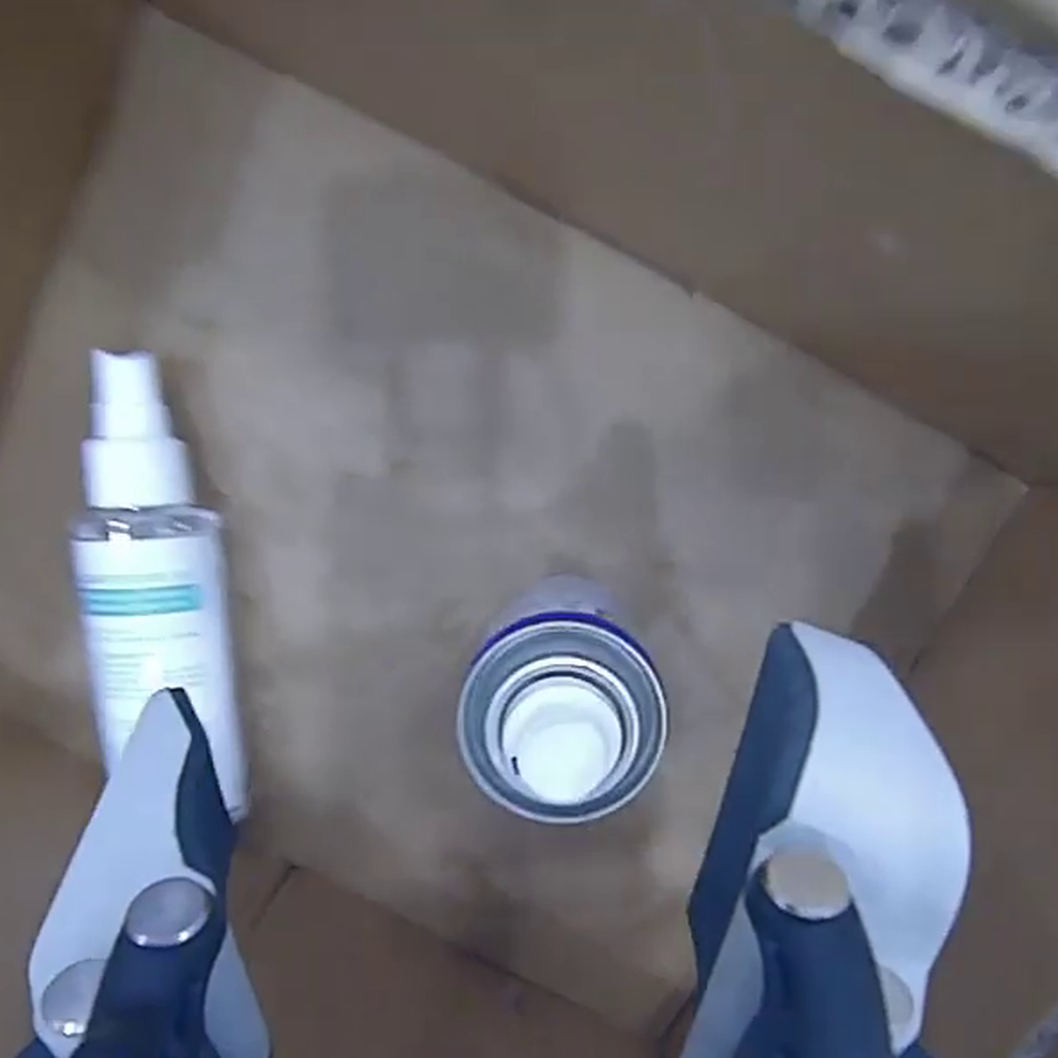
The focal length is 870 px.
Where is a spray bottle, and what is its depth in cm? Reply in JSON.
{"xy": [149, 557], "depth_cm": 24.1}
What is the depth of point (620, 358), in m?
0.255
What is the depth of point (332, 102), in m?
0.243
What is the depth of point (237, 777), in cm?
27.4
